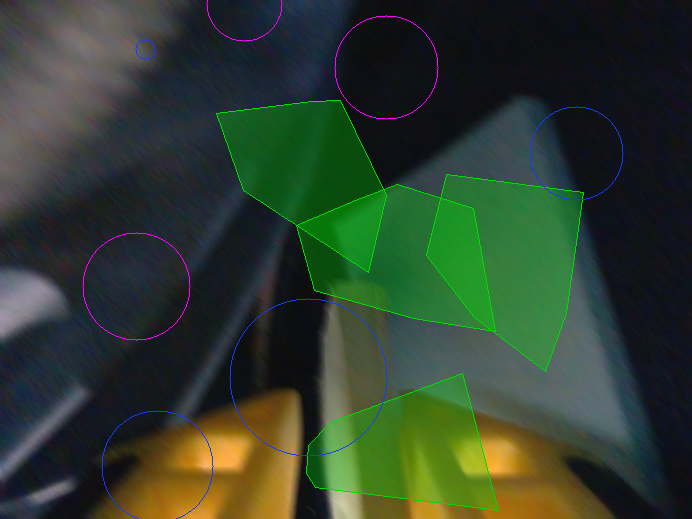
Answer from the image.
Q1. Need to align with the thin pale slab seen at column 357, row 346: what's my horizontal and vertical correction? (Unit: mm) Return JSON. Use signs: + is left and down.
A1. {"left_mm": -1, "down_mm": -15}

